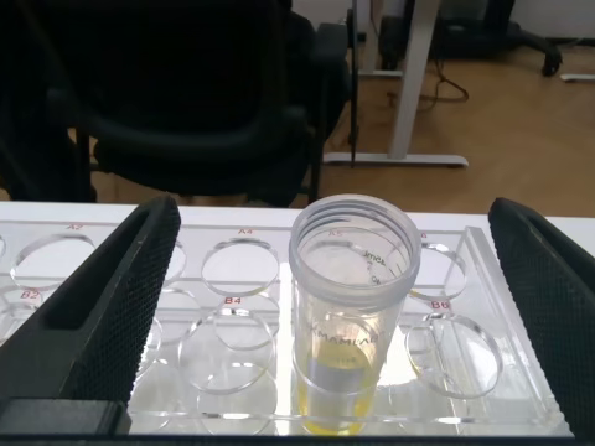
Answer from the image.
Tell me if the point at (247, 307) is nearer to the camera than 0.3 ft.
No

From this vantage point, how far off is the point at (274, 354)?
0.6 ft

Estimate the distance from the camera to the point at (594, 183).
5.1 ft

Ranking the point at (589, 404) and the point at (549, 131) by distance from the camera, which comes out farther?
The point at (549, 131)

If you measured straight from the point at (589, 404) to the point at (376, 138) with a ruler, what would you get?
5.9 ft

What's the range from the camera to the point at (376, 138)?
6.0 ft

